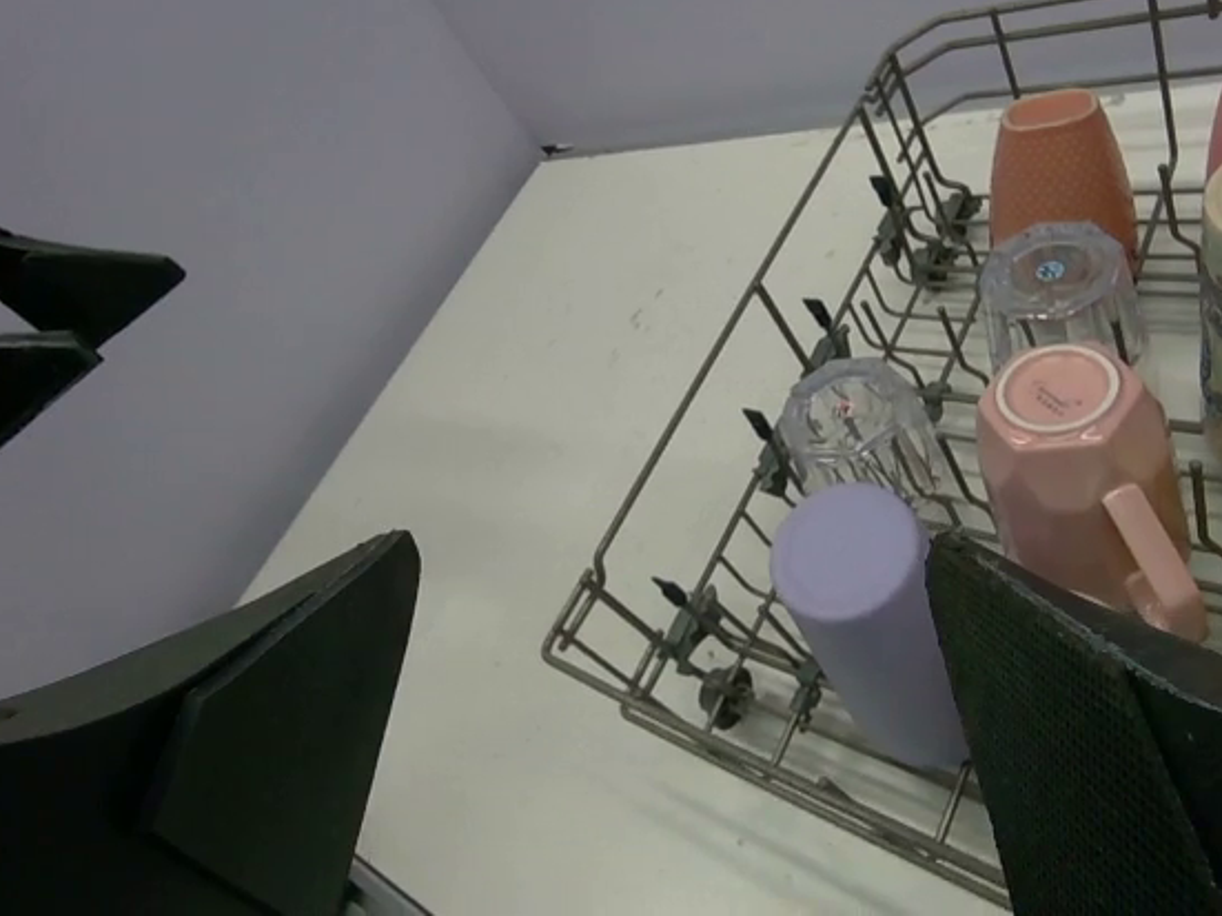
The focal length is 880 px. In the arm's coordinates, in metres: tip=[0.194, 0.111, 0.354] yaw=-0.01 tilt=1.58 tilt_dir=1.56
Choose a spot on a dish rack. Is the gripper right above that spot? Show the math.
Dish rack: pixel (715, 673)
Going straight down, the gripper lands at: (1071, 886)
Error right in the image ≈ -0.154 m
Error up in the image ≈ 0.116 m
Image right, in the arm's axes = (cos(yaw), sin(yaw)) = (cos(-0.01), sin(-0.01)) = (1.000, -0.010)
Image up, in the arm's axes = (-sin(yaw), cos(yaw)) = (0.010, 1.000)
Move = error right * image right + error up * image up = -0.154 * (1.000, -0.010) + 0.116 * (0.010, 1.000) = (-0.153, 0.118) m
Goal = tip + move = (0.194, 0.111) + (-0.153, 0.118) = (0.041, 0.229) m
Distance to move = sqrt((-0.153)^2 + 0.118^2) = 0.193 m
Lined up (within 0.02 m)? 0.193 >= 0.02, so no
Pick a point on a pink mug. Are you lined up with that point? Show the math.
Pink mug: pixel (1074, 440)
Going straight down, the gripper lands at: (1071, 886)
Error right in the image ≈ 0.063 m
Error up in the image ≈ 0.123 m
Image right, in the arm's axes = (cos(yaw), sin(yaw)) = (cos(-0.01), sin(-0.01)) = (1.000, -0.010)
Image up, in the arm's axes = (-sin(yaw), cos(yaw)) = (0.010, 1.000)
Move = error right * image right + error up * image up = 0.063 * (1.000, -0.010) + 0.123 * (0.010, 1.000) = (0.064, 0.122) m
Goal = tip + move = (0.194, 0.111) + (0.064, 0.122) = (0.258, 0.233) m
Distance to move = sqrt(0.064^2 + 0.122^2) = 0.138 m
Lined up (within 0.02 m)? 0.138 >= 0.02, so no
